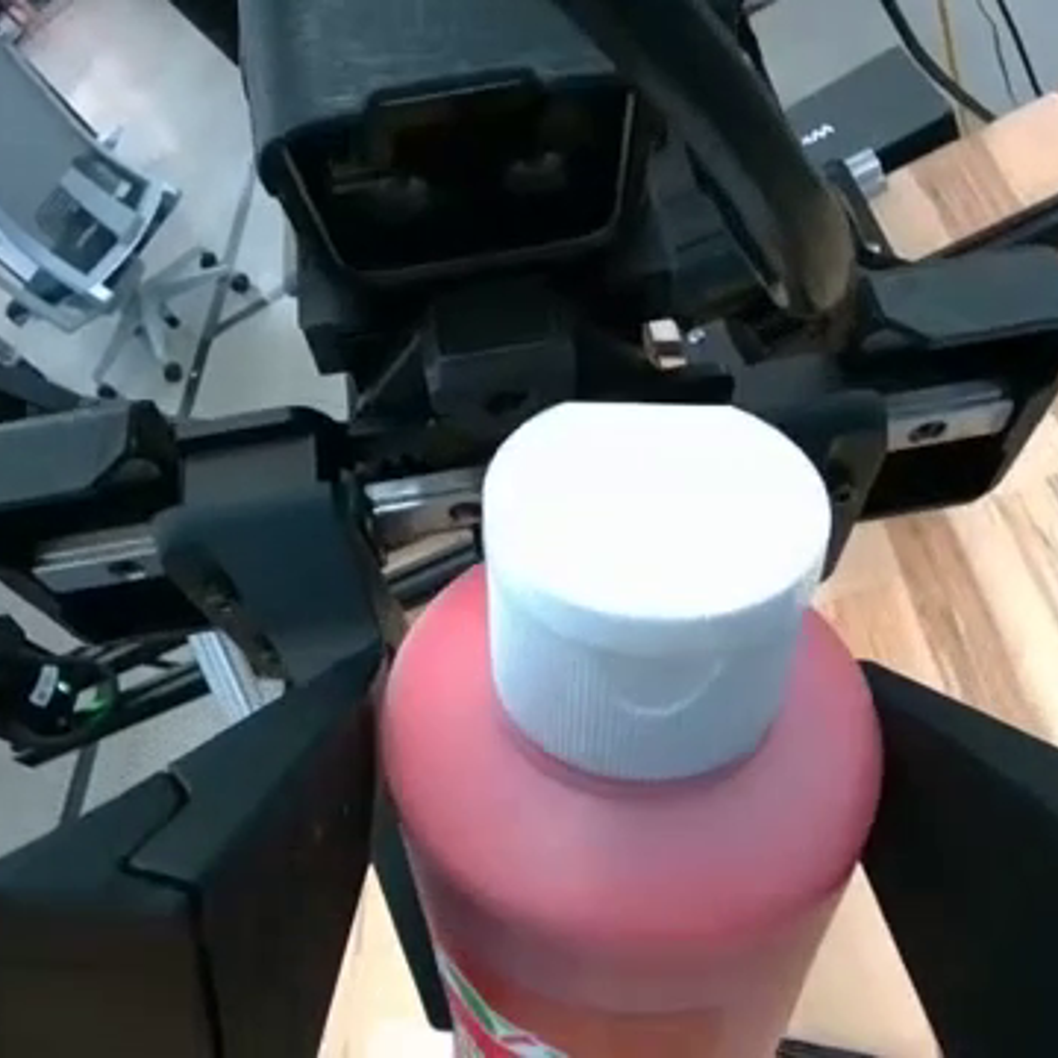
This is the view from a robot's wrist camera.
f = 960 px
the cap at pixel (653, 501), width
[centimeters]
2.4 centimeters
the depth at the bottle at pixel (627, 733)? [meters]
0.077 meters
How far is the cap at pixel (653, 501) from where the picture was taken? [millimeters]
74 millimeters
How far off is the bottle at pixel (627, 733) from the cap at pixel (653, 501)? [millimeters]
19 millimeters
